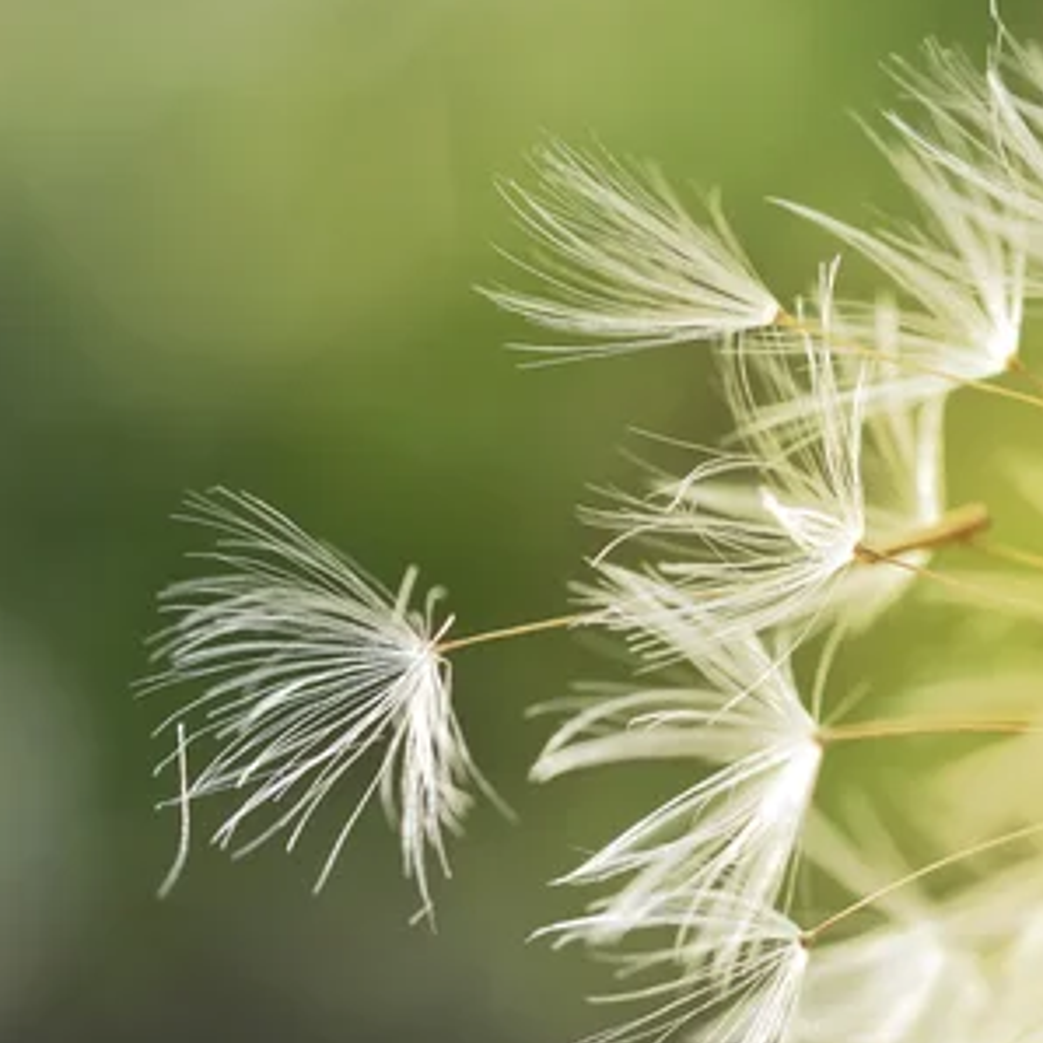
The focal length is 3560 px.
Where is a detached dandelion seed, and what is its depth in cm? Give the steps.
Pixel: (313, 691)
Endpoints: (187, 509), (428, 908)
Span in pixels = √((428 − 187)² + (908 − 509)²) = 466 px
True span ≈ 1.0 cm
Depth = focal length × true span / span in pixels = 3560 × 1.0 / 466 = 7.6 cm
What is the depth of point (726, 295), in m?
0.078
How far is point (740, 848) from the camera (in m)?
0.077
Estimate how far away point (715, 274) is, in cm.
7.8
